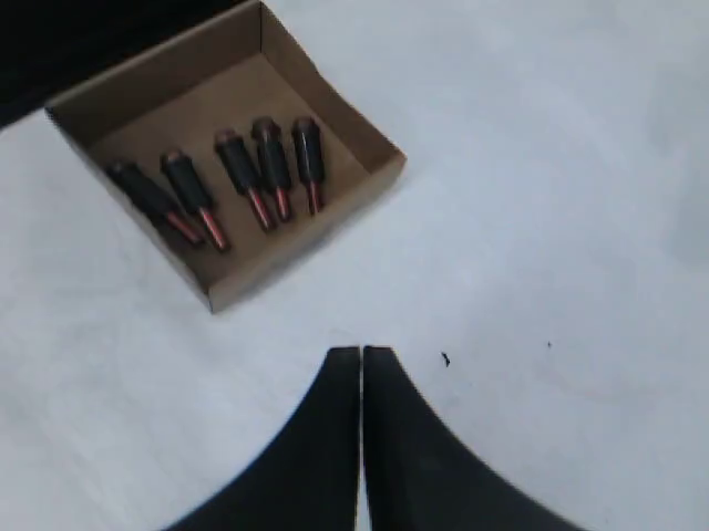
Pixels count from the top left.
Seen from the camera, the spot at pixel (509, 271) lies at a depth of 37.2 cm.
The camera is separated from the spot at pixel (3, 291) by 30.8 cm.
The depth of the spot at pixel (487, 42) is 42.9 cm.
